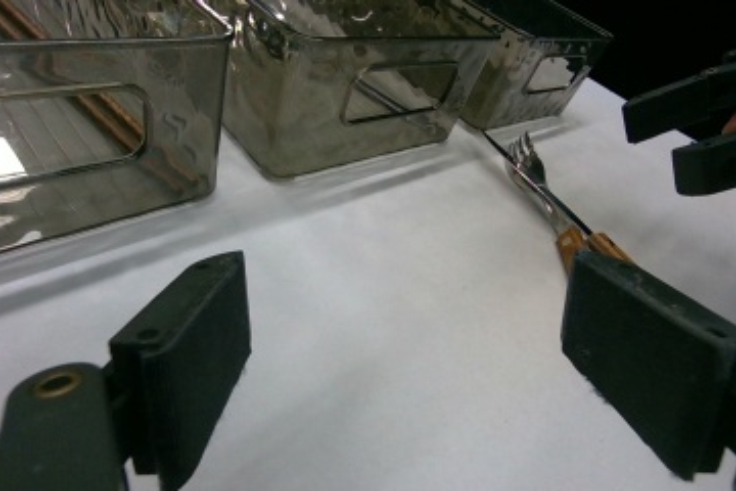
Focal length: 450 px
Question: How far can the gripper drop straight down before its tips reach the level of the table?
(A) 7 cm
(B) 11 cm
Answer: (A) 7 cm

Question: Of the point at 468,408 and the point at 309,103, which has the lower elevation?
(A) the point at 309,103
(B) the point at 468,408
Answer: (B) the point at 468,408

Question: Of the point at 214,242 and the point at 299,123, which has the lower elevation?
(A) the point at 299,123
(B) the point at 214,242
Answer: (B) the point at 214,242

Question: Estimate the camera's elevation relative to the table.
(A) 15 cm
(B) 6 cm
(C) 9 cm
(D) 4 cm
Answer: (A) 15 cm

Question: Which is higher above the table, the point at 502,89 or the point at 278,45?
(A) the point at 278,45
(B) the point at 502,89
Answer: (A) the point at 278,45

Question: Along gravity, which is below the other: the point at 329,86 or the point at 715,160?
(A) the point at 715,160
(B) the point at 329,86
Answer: (B) the point at 329,86

